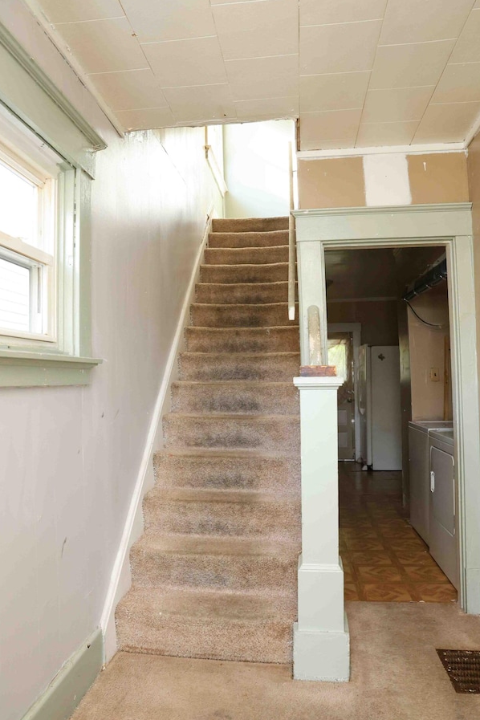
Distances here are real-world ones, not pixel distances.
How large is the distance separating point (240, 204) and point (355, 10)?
16.2ft

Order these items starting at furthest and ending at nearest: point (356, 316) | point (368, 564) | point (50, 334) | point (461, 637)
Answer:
1. point (356, 316)
2. point (368, 564)
3. point (461, 637)
4. point (50, 334)

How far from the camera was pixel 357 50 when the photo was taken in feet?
5.78

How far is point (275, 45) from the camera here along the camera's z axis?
1.72 meters

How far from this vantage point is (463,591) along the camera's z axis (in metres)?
2.42

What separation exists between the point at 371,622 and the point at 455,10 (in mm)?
2516

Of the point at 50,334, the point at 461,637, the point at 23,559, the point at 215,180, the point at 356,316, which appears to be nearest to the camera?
the point at 23,559

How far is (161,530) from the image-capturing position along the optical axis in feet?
8.23

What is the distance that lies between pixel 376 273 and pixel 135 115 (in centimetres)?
343

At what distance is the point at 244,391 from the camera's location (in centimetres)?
320

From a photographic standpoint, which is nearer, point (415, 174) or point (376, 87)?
point (376, 87)

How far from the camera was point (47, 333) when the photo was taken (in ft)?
5.57

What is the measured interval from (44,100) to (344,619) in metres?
2.19

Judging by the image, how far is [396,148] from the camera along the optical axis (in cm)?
256

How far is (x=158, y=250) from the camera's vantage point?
2.98 metres

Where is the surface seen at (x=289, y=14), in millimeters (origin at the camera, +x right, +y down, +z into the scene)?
(158, -1108, 1577)

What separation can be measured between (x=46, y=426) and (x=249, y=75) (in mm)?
1505

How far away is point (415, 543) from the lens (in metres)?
3.49

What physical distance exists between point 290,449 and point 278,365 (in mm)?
696

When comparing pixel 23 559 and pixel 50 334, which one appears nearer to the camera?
pixel 23 559

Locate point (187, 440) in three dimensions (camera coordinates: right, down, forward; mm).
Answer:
(-322, 492, 2962)

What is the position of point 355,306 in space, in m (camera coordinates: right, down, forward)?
(1.58, -0.74, 6.71)

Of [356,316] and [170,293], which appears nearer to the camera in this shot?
[170,293]
